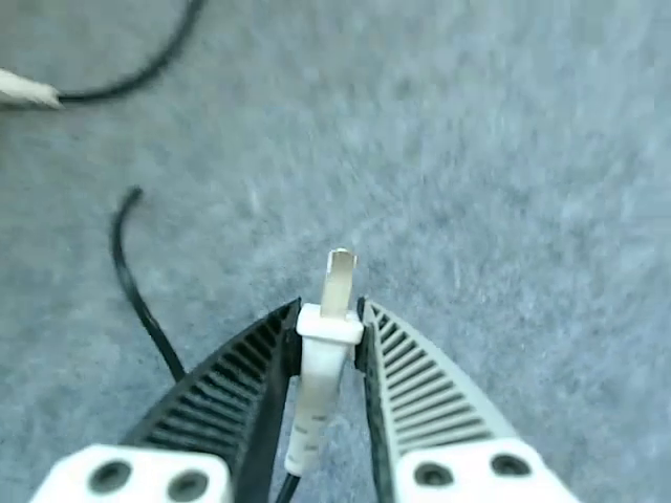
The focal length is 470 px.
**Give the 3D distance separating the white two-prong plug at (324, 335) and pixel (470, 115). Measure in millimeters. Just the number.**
136

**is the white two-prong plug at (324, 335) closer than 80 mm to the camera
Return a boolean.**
false

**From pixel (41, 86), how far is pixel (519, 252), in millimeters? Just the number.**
236

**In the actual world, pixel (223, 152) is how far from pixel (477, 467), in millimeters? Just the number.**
179

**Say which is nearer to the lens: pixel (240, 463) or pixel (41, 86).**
pixel (240, 463)

